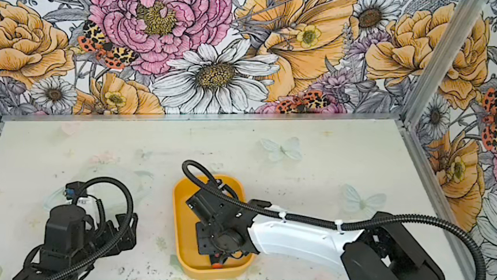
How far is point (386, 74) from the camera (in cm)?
117.6
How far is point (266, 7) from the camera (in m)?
1.026
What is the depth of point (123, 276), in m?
0.939
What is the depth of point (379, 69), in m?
1.160
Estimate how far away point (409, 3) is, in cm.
101.7
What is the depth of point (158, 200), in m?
1.078
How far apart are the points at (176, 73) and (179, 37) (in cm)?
11.0
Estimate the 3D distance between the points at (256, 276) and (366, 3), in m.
0.673
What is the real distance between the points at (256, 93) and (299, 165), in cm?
23.8
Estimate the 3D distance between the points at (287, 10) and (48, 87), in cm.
65.8
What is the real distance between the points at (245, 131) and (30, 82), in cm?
60.5
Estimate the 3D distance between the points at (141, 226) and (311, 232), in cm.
50.8
